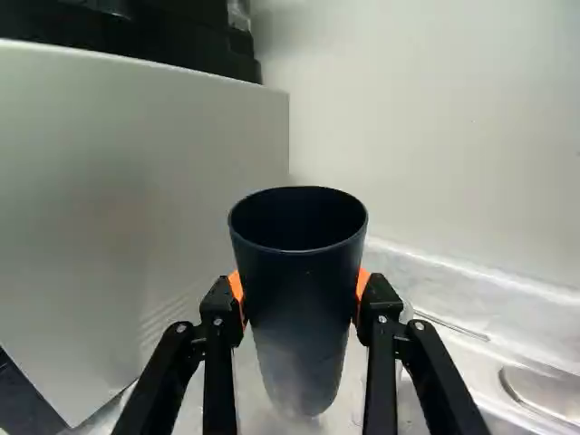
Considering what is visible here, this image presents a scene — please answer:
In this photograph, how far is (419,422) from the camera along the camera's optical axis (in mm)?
246

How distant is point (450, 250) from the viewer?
1.119 feet

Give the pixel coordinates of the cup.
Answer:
(304, 349)

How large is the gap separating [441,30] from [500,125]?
0.458 ft

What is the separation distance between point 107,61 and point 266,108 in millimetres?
174

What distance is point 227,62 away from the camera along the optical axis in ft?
0.859

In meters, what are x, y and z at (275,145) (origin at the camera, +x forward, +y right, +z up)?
(0.324, -0.033, 0.120)

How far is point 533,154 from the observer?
256 mm

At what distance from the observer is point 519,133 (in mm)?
256

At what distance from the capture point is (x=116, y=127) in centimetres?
16.2

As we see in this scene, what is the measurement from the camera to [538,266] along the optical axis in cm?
28.9

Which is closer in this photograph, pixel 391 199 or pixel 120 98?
pixel 120 98

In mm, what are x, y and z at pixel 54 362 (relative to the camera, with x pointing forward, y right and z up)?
(162, -191, -107)

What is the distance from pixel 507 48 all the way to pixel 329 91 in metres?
0.226

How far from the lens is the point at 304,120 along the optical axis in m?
0.397

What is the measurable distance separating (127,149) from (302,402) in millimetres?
224

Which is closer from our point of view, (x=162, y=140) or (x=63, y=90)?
(x=63, y=90)

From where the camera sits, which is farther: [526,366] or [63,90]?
[526,366]
